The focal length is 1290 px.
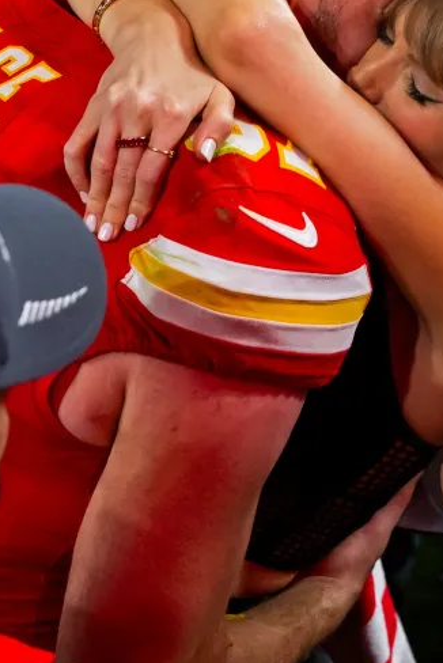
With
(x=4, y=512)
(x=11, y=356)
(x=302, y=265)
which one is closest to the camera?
(x=11, y=356)

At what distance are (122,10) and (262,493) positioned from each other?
1.82 ft

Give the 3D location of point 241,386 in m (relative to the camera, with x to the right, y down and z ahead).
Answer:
(0.02, 0.05, 1.16)

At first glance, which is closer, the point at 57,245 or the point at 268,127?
the point at 57,245

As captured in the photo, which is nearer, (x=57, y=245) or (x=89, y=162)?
(x=57, y=245)

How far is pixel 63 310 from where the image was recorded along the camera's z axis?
0.96 metres

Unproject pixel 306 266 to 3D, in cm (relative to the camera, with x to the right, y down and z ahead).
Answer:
(8, -6, 115)

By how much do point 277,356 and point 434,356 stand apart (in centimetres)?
27

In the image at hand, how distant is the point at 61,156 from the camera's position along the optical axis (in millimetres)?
1331

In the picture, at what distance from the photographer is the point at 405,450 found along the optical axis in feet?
4.84

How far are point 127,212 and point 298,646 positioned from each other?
0.54m

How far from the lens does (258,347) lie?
3.76 ft

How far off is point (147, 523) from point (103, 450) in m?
0.13

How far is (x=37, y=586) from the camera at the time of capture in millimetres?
1452

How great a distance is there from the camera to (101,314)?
100 centimetres

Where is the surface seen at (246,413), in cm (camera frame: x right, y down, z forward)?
(2, 7, 117)

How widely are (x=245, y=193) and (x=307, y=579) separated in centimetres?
59

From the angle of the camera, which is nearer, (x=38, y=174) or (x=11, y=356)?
(x=11, y=356)

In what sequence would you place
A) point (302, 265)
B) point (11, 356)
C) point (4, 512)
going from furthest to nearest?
1. point (4, 512)
2. point (302, 265)
3. point (11, 356)

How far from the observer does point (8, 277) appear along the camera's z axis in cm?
89

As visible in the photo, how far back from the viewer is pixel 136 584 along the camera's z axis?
1203 mm

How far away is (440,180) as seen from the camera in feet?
4.45

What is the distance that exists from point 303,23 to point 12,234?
0.61 m
